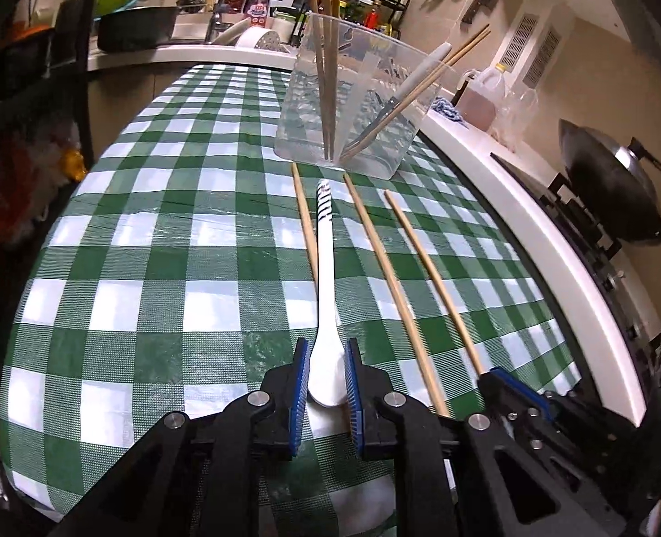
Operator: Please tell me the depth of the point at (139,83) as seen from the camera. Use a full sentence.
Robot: Seen from the camera, the point at (139,83) lies at a depth of 465 millimeters.
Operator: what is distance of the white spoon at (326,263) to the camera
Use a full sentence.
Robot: The white spoon at (326,263) lies at roughly 177 millimeters from the camera.
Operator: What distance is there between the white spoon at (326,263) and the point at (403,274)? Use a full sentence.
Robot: A straight line from the white spoon at (326,263) to the point at (403,274) would be 66 millimeters long.
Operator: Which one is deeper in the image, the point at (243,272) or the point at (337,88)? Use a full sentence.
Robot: Comparing the point at (243,272) and the point at (337,88), the more distant object is the point at (337,88).
